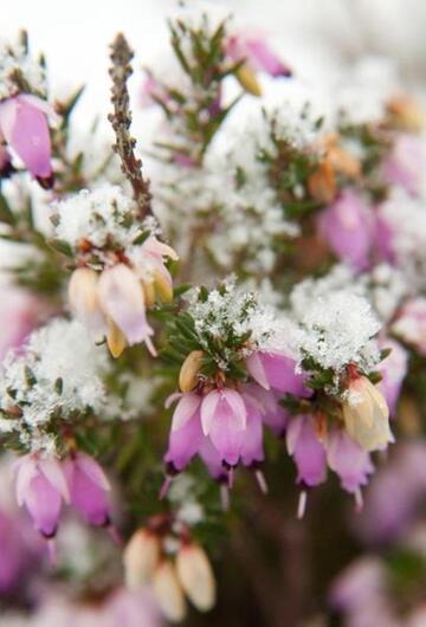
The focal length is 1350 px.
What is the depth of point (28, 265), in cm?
14.3
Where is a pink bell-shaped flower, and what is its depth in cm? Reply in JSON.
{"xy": [42, 491], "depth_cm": 11.1}
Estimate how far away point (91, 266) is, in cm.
10.2
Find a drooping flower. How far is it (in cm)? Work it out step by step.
Location: (114, 265)
Opposite edges: (92, 191), (153, 354)
Size in the image = √((153 - 92)² + (354 - 191)²) = 174 px
Physical size ≈ 1.3 cm
Depth = focal length × physical size / size in the image = 1350 × 1.3 / 174 = 10.1 cm
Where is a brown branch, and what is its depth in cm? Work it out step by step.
Location: (124, 123)
Opposite edges: (115, 38), (141, 215)
Size in the image = √((141 - 115)² + (215 - 38)²) = 179 px
Physical size ≈ 1.3 cm
Depth = focal length × physical size / size in the image = 1350 × 1.3 / 179 = 9.8 cm
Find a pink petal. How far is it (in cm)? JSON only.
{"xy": [31, 139], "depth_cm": 11.3}
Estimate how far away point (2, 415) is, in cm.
11.1
